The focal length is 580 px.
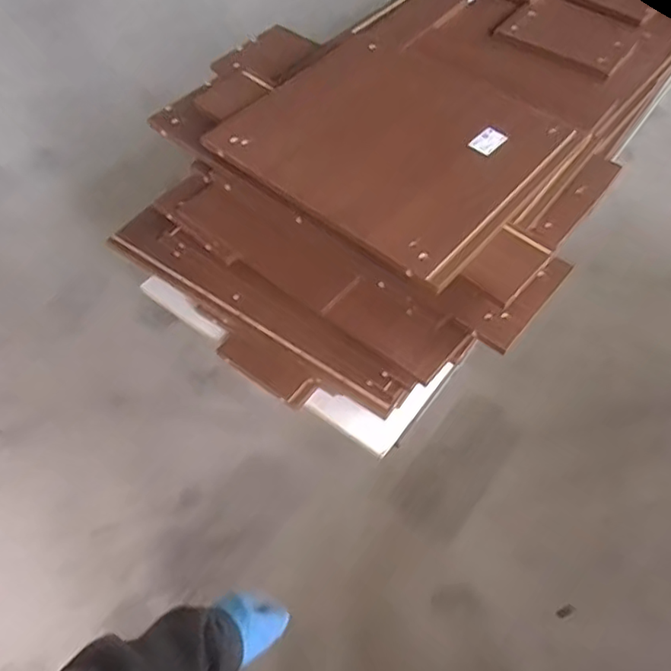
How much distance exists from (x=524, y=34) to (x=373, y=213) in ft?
2.454

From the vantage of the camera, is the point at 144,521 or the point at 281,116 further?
the point at 144,521

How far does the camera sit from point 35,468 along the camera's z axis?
1.589 metres

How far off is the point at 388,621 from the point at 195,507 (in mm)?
557

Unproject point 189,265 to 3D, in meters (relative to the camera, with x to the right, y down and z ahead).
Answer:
(-0.285, -0.136, 1.142)

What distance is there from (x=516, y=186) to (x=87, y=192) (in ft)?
4.885

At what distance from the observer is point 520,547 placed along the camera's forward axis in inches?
58.18

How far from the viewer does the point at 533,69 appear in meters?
1.229

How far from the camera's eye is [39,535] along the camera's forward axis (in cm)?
147.9

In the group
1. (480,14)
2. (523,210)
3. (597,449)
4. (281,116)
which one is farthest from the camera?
(597,449)

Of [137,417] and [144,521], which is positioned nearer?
[144,521]

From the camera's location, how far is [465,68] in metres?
1.190

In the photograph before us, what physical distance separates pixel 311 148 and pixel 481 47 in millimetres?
532

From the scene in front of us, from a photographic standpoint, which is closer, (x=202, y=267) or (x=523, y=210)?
(x=523, y=210)

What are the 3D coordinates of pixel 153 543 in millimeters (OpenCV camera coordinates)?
(-450, 514, 1443)

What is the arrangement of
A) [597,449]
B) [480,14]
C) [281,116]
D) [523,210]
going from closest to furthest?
[523,210] → [281,116] → [480,14] → [597,449]

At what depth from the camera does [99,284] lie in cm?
186.1

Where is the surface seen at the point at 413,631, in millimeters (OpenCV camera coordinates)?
(189, 719, 1417)

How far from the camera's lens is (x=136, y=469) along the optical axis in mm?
1559

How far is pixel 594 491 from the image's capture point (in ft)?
4.993

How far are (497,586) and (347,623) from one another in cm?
38.2

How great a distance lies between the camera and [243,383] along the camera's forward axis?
161.6 centimetres

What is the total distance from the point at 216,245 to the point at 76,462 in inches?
34.79
